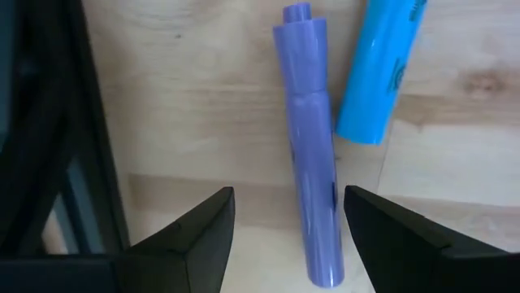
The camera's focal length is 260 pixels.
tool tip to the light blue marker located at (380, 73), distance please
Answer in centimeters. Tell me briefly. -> My estimate: 5.8 centimeters.
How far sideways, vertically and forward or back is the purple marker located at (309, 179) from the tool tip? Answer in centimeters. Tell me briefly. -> 0.8 centimeters to the right, 1.0 centimeters up and 0.6 centimeters back, gripper frame.
